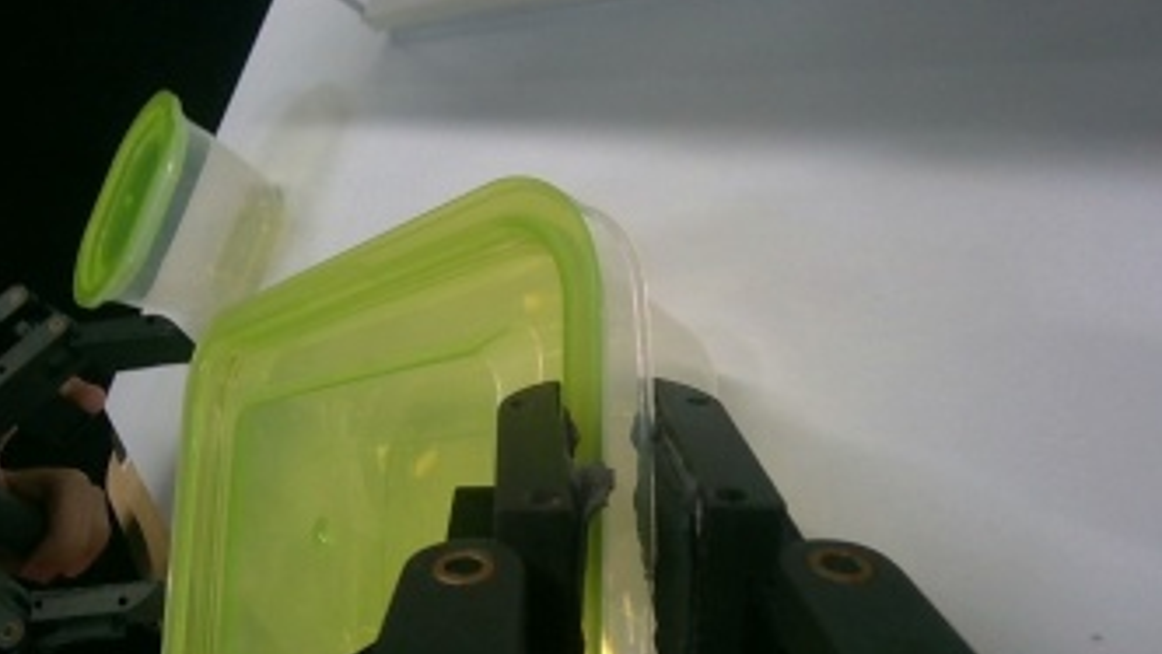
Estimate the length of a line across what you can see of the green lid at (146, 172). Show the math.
True size: about 9.6 cm
Edge pixels: (93, 306), (176, 98)
Apparent size = sqrt((176 - 93)^2 + (306 - 98)^2) = 224 px
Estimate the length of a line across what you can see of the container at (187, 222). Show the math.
True size: about 8.9 cm
Edge pixels: (101, 189), (270, 257)
Apparent size = sqrt((270 - 101)^2 + (257 - 189)^2) = 182 px
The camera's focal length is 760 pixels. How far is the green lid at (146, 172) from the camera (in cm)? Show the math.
Depth = focal length * true size / apparent size = 760 * 9.6 / 224 = 32.6 cm
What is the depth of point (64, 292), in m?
1.059
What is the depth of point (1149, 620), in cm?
10.1
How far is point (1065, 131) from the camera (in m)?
0.124
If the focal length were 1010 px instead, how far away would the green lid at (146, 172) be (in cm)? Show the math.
Depth = focal length * true size / apparent size = 1010 * 9.6 / 224 = 43.3 cm
